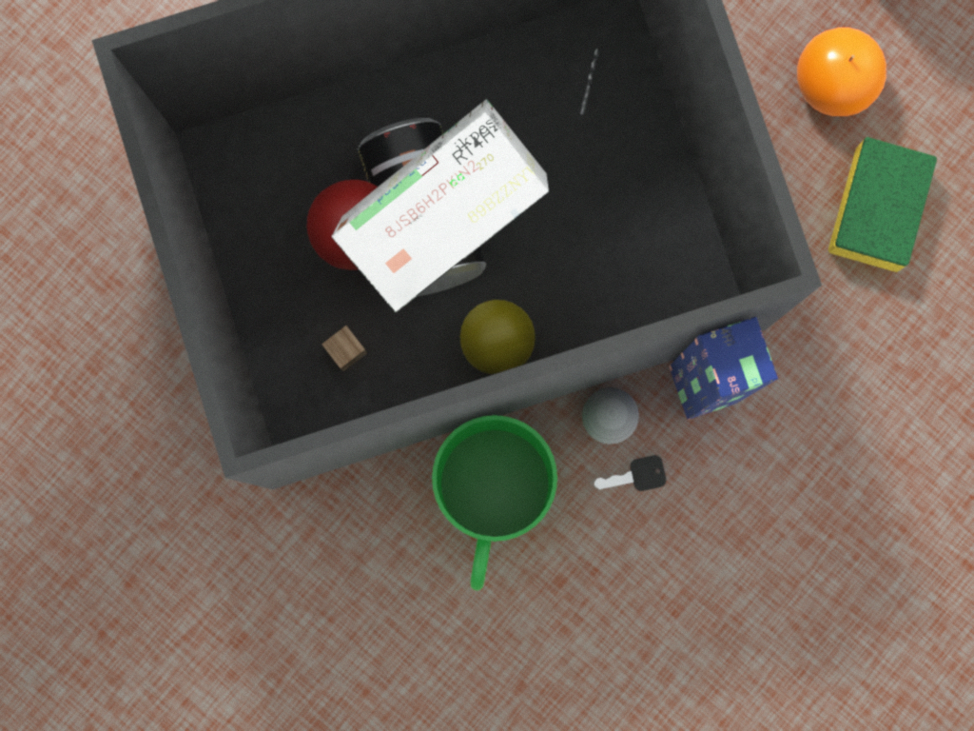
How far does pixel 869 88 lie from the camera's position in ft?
4.02

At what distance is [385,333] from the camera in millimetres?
1258

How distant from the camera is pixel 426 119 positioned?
1.22 meters

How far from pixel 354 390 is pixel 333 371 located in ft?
0.07

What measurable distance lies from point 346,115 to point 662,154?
25.0 cm

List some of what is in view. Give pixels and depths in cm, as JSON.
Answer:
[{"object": "sponge", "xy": [883, 205], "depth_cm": 123.7}, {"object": "ball", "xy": [496, 337], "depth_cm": 120.0}]

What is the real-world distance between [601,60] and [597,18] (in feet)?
0.11

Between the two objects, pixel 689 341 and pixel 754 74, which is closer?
pixel 689 341

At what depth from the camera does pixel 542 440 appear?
1.14 meters

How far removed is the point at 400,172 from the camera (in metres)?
1.12

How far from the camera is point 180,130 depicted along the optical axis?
1274 mm

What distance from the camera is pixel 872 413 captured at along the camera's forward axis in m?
1.25

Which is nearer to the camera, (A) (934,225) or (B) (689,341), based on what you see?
(B) (689,341)

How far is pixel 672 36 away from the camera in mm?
1202

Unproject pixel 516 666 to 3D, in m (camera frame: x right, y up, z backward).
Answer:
(0.023, -0.228, -1.233)

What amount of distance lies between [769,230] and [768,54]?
0.25m

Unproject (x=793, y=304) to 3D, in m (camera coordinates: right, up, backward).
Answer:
(0.210, 0.042, -1.112)
